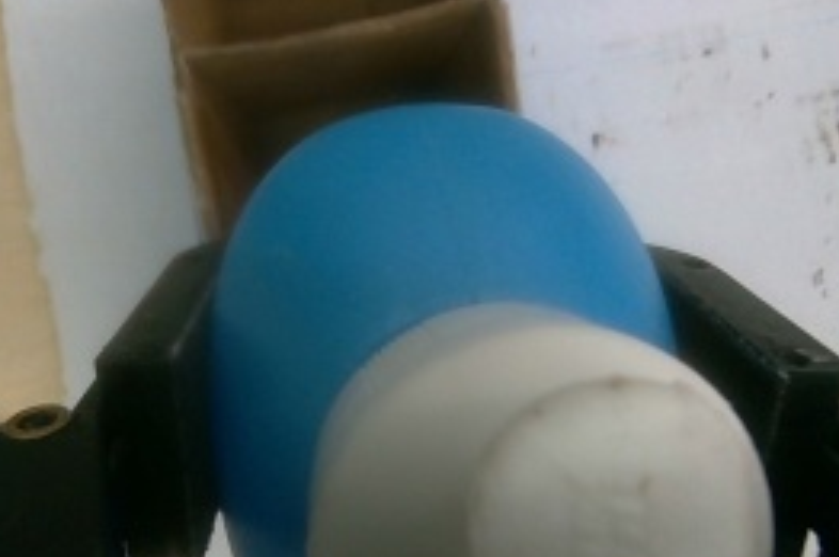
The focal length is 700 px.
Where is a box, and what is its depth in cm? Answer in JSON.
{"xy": [331, 1], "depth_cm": 36.3}
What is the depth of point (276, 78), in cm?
24.5
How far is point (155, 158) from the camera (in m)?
0.37
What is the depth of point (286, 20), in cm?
36.2
